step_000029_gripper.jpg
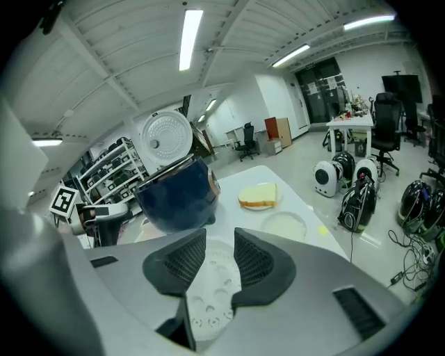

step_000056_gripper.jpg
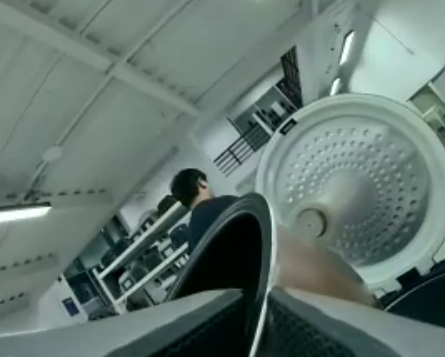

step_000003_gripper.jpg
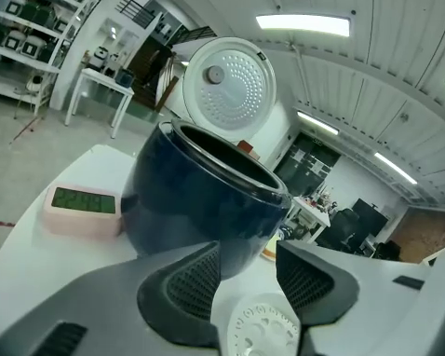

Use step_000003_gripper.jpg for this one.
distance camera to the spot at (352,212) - 5.8 feet
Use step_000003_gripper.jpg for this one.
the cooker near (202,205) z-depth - 0.5 feet
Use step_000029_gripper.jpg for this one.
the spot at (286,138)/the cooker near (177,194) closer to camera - The cooker near (177,194)
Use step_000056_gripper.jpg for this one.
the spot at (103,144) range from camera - 9.4 feet
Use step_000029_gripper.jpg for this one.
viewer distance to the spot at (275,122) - 8.3 feet
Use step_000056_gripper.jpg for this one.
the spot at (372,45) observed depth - 11.8 feet
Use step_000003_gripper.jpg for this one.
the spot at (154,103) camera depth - 13.0 feet
